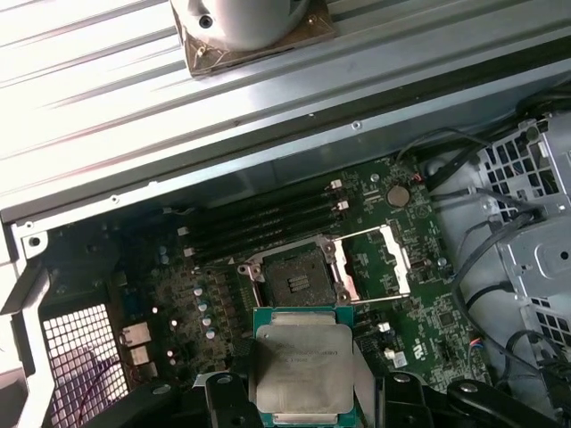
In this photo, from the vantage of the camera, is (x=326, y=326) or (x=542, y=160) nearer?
(x=326, y=326)

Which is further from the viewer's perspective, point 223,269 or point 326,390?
point 223,269

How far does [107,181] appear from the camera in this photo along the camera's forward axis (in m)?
0.194

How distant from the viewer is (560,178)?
0.255 m

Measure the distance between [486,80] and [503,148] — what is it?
143 millimetres

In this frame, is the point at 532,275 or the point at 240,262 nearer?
the point at 532,275

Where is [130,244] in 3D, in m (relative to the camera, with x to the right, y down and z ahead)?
(-0.147, 0.026, 0.340)

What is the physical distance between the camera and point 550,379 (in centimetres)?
27.0

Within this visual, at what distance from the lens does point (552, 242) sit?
0.249 meters

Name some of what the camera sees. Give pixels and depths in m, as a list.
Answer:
- cover (375, 262): 0.333 m
- cpu (301, 366): 0.156 m

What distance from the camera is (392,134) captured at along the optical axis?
0.877ft

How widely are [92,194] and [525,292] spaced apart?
0.947 feet

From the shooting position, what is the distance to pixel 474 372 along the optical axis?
0.322 metres

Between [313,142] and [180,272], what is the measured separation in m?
0.207

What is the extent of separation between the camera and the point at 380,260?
333 mm

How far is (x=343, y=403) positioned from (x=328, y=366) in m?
0.017

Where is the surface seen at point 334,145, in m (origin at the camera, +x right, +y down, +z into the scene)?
(0.035, -0.050, 0.247)

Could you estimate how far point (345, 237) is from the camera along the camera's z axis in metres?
0.329
